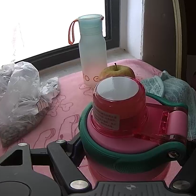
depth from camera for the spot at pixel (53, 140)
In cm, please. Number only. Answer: 30.8
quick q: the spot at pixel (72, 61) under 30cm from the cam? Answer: Nope
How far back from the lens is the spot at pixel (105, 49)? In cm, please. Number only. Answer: 39.9
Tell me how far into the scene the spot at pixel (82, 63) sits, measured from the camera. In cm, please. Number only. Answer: 42.0
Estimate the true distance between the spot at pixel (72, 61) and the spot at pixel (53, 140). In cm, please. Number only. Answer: 32.4
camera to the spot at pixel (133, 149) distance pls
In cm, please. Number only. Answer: 9.6
